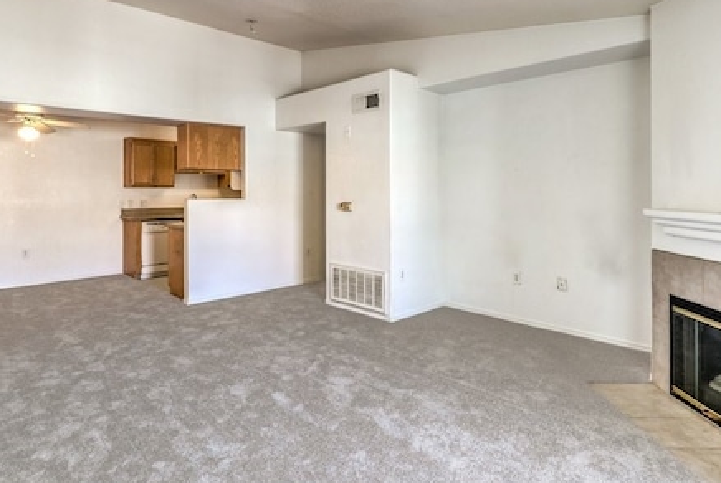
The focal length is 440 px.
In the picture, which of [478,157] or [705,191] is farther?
[478,157]

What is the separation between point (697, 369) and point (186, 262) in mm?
4514

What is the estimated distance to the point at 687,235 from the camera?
278cm

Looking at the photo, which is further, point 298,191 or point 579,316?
point 298,191

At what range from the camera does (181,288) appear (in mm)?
5312

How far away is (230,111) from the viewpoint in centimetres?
508

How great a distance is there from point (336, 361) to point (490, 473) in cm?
150

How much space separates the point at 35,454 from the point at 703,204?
3.85 m

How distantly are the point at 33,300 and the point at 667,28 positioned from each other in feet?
21.4

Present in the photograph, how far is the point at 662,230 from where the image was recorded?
305cm

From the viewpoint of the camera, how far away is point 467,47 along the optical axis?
4038 mm

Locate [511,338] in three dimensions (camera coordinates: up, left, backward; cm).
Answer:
(-81, -130, -399)

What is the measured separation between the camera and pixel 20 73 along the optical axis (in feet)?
11.7

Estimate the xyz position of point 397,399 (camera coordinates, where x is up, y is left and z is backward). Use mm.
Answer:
(-952, -220, -2845)

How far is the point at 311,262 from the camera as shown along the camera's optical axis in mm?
6168

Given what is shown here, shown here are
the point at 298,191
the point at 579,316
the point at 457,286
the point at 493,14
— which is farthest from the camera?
the point at 298,191

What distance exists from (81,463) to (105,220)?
515cm

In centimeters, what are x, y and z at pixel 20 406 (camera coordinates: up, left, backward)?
(-96, 202, -265)

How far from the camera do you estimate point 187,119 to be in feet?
15.5

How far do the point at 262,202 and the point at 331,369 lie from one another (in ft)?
9.27

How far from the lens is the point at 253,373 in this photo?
320cm

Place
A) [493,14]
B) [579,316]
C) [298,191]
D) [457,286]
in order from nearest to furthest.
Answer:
[493,14], [579,316], [457,286], [298,191]

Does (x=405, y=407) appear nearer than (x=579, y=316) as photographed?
Yes
